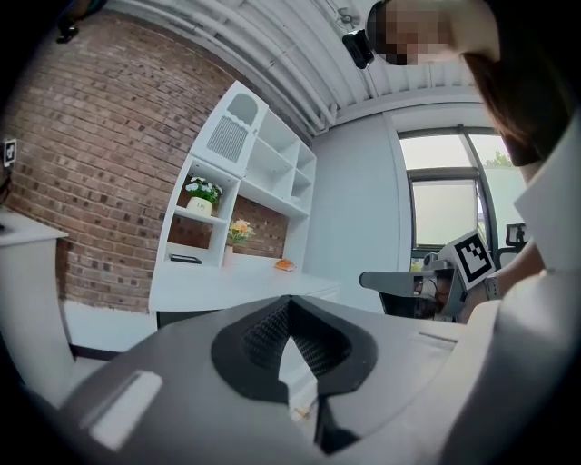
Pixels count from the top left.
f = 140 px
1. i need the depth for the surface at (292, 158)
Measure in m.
1.110 meters
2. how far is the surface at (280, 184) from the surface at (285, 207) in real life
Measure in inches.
7.8 inches
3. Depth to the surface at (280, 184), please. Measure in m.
1.115 meters
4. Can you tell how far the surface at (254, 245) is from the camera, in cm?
117.9 centimeters
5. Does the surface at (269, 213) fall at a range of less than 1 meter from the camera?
no
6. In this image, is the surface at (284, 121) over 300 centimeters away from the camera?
no
